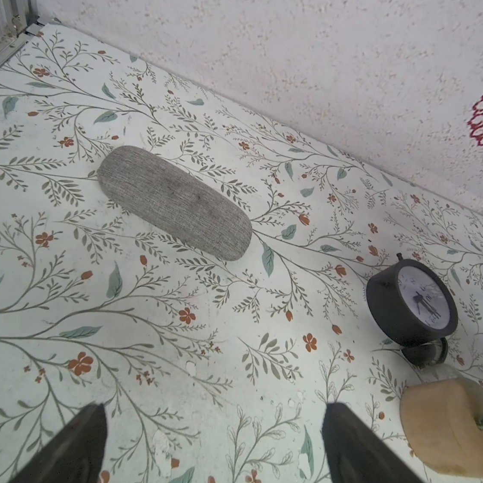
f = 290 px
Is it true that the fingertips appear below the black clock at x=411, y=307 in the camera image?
Yes
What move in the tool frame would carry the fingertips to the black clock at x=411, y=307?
19.6 cm to the right; 9.0 cm down; 17.9 cm forward
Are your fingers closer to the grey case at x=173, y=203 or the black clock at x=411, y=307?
The grey case
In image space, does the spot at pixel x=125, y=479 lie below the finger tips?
Yes
